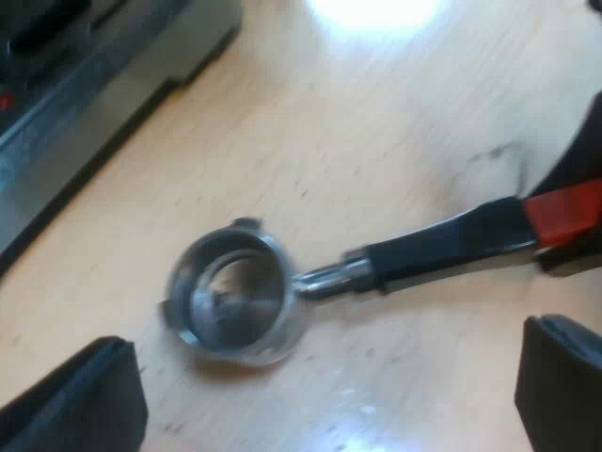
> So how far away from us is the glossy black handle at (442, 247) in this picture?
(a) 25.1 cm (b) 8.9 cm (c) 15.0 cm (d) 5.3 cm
(a)
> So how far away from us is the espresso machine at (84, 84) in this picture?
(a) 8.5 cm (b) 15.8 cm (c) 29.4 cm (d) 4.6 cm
(c)
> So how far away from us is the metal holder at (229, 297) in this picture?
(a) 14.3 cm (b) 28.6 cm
(b)
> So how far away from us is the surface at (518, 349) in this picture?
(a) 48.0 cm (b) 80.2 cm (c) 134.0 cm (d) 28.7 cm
(d)
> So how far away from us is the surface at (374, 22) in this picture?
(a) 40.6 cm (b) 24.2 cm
(a)
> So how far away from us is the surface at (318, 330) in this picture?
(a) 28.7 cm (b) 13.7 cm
(a)
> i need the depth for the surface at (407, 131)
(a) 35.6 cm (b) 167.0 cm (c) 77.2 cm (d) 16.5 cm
(a)
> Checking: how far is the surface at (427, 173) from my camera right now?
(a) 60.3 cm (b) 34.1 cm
(b)
